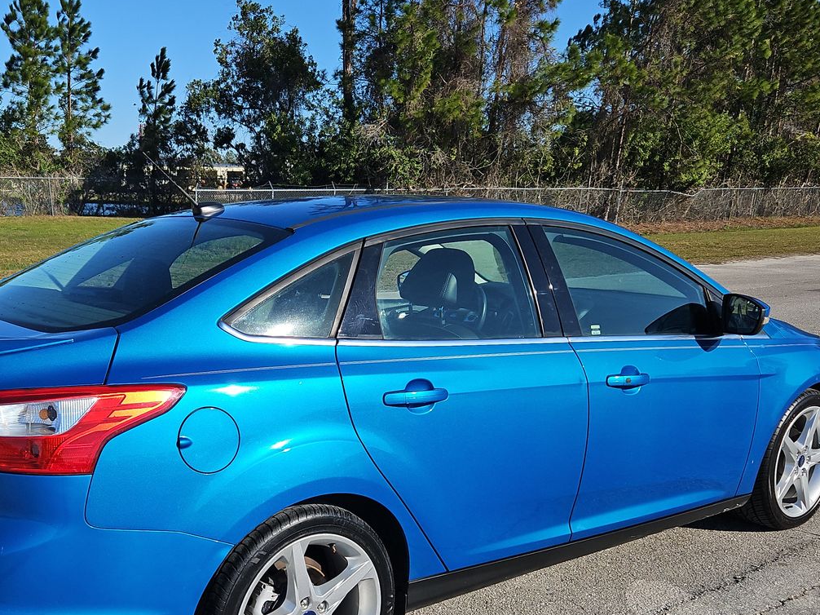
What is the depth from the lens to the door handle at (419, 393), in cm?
238.8
